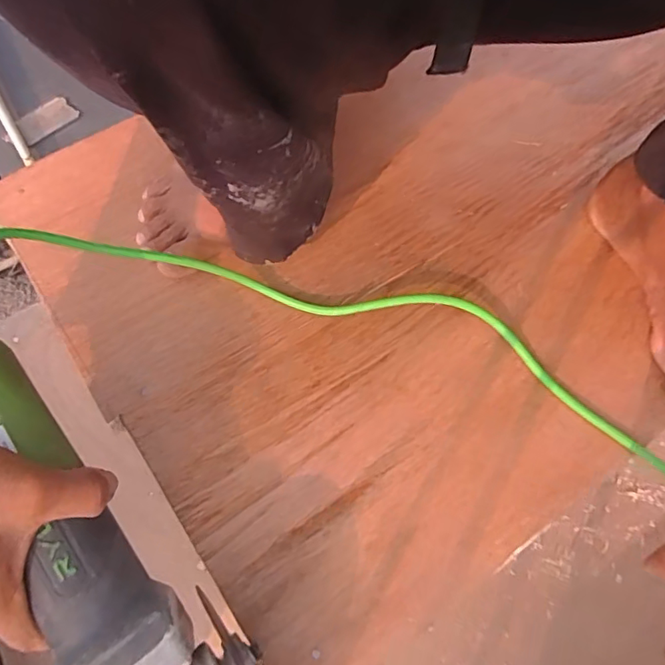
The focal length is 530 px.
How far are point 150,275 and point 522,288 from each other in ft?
1.031

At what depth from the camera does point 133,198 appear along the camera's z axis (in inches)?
18.31

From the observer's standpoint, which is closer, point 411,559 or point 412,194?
point 411,559

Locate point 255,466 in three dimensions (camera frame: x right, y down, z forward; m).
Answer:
(-0.057, 0.095, 0.374)

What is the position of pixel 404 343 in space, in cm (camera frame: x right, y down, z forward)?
(5.4, 0.8, 44.0)

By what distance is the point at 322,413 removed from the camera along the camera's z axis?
0.400 metres

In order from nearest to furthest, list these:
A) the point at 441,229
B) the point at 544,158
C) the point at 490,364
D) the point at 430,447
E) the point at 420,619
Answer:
the point at 420,619 < the point at 430,447 < the point at 490,364 < the point at 441,229 < the point at 544,158

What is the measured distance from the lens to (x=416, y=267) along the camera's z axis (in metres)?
0.478

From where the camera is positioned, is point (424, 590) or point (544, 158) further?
point (544, 158)

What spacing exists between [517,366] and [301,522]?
0.687ft

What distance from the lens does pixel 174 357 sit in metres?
0.404

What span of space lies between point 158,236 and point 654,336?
0.406m

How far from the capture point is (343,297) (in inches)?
17.82

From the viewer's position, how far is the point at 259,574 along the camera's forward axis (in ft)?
1.122

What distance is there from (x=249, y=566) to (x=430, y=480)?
13.8cm

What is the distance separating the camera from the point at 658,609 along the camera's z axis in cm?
54.2

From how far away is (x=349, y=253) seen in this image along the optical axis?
1.569 feet

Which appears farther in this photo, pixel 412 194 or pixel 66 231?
pixel 412 194

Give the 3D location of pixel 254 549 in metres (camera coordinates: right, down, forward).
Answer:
(-0.053, 0.143, 0.348)

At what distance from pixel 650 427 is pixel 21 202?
1.823ft

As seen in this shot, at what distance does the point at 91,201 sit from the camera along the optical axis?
1.530 feet

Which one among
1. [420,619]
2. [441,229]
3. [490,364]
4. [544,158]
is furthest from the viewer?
[544,158]

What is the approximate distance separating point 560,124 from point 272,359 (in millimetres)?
396
